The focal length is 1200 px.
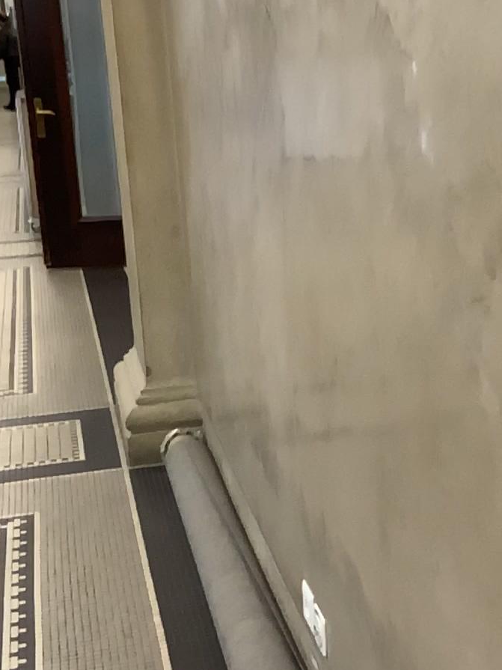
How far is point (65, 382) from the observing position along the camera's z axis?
5.04m

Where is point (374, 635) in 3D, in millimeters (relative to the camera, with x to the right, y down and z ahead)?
(204, 497, 1977)

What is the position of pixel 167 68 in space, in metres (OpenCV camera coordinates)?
(-0.26, -0.83, 3.75)

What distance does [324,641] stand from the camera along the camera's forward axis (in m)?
2.40

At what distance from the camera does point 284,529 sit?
269 cm

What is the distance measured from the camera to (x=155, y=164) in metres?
4.25

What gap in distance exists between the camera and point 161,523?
377 cm

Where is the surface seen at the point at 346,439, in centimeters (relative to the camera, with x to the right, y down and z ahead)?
(16, 18, 203)

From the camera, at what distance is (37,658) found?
9.90ft

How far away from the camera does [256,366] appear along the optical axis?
281 centimetres

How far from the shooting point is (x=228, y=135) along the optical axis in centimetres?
293

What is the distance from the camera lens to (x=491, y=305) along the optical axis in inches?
50.8
